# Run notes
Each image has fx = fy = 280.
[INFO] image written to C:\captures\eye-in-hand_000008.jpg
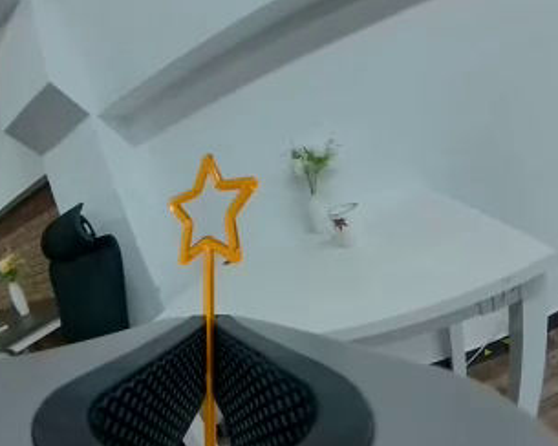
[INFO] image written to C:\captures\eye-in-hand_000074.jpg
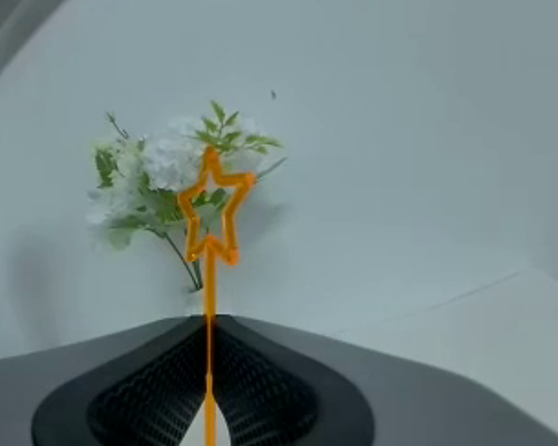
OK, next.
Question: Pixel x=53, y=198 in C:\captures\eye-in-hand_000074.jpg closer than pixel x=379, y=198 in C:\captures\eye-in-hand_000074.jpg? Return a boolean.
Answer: false

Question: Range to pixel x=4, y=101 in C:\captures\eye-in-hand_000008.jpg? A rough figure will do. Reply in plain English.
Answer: From the lens, pixel x=4, y=101 in C:\captures\eye-in-hand_000008.jpg is about 73 centimetres away.

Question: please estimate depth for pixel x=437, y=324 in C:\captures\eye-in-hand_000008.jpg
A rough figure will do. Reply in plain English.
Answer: The distance between the lens and pixel x=437, y=324 in C:\captures\eye-in-hand_000008.jpg is 42 centimetres.

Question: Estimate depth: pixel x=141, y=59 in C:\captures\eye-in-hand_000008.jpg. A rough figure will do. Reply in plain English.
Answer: The estimated depth of pixel x=141, y=59 in C:\captures\eye-in-hand_000008.jpg from the camera is 78 centimetres.

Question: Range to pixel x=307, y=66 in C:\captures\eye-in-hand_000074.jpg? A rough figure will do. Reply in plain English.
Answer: The estimated depth of pixel x=307, y=66 in C:\captures\eye-in-hand_000074.jpg from the camera is 26 centimetres.

